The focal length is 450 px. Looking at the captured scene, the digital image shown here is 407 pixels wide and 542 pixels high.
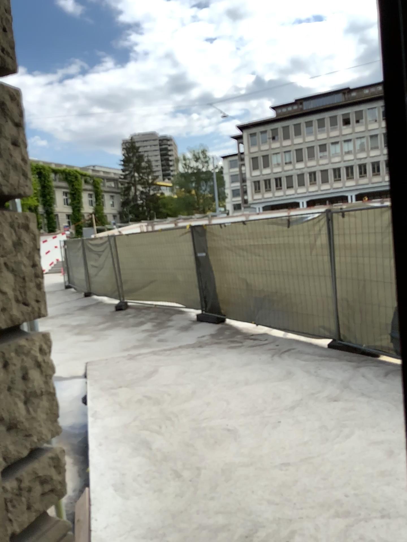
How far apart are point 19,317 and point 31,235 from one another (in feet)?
1.10

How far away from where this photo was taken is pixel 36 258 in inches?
71.5

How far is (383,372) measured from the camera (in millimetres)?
4793

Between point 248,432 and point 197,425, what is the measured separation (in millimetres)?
461

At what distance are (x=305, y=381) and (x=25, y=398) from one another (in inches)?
136

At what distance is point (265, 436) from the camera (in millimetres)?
3377

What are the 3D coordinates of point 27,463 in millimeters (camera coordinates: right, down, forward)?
(-699, 769, 1771)

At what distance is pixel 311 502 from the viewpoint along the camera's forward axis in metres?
2.44

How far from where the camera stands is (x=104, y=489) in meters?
2.78

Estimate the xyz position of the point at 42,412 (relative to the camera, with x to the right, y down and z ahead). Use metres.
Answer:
(-0.66, 0.59, 1.83)

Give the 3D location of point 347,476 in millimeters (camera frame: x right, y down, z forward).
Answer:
(856, 1238, 2674)

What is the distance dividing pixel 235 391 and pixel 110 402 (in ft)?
4.26

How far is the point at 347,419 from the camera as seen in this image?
3564 millimetres

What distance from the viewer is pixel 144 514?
96.4 inches

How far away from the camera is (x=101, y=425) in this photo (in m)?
3.98

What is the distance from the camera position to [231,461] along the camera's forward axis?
3.00 m

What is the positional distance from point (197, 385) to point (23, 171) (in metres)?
3.52
